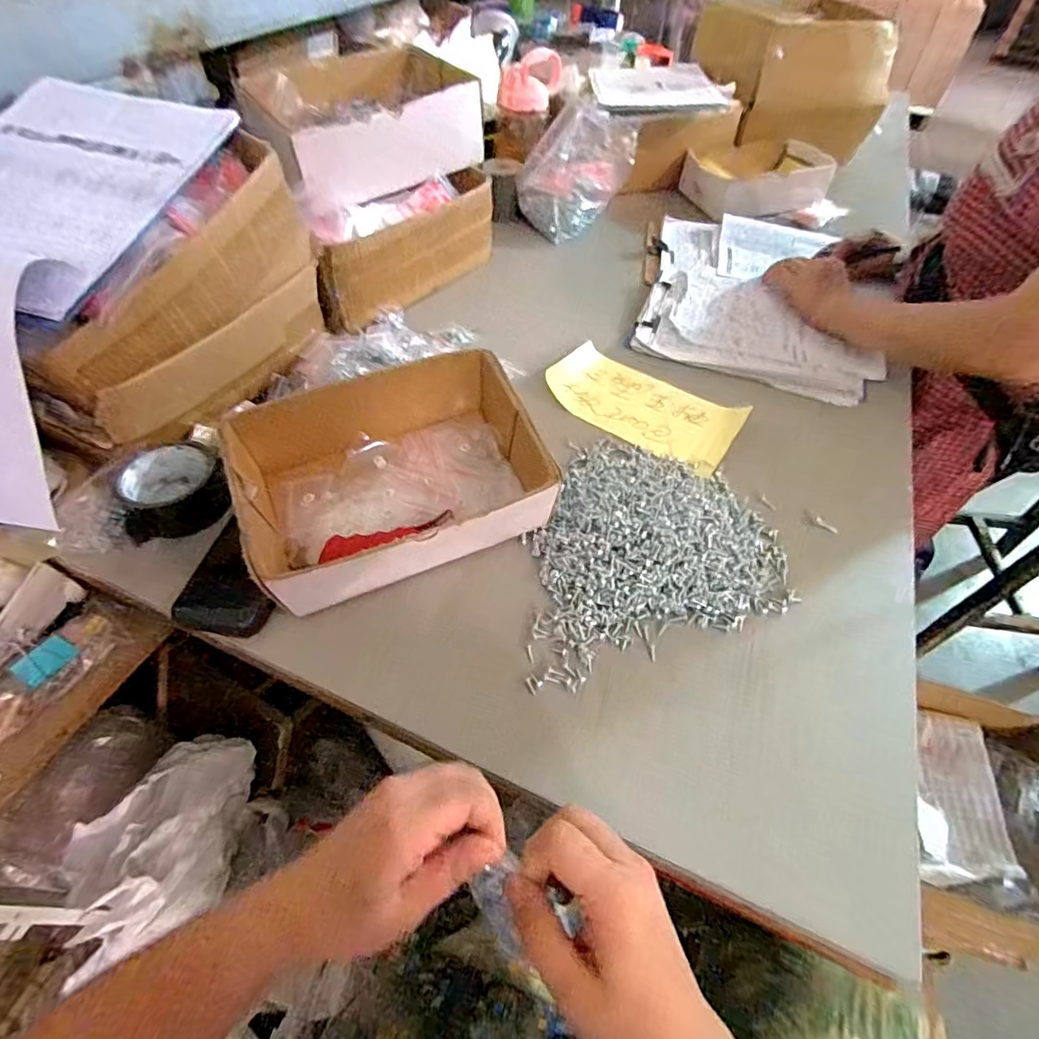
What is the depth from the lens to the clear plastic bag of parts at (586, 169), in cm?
91.2
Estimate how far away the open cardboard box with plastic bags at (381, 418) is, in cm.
48.8
